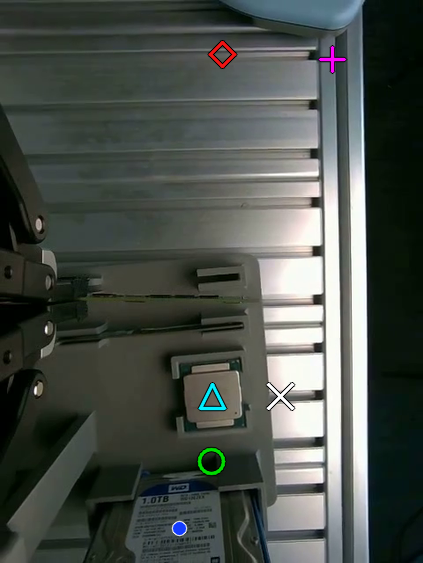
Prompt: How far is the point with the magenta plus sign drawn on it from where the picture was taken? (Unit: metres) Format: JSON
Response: {"answer_m": 0.28}

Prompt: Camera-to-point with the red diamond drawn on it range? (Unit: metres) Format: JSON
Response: {"answer_m": 0.28}

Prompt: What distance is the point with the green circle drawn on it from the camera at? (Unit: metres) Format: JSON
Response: {"answer_m": 0.28}

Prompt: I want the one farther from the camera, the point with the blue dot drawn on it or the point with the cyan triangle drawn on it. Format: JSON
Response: {"answer": "point with the cyan triangle drawn on it"}

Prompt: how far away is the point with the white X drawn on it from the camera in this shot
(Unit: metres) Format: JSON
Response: {"answer_m": 0.29}

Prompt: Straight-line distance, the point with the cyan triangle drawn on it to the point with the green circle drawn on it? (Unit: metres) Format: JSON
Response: {"answer_m": 0.06}

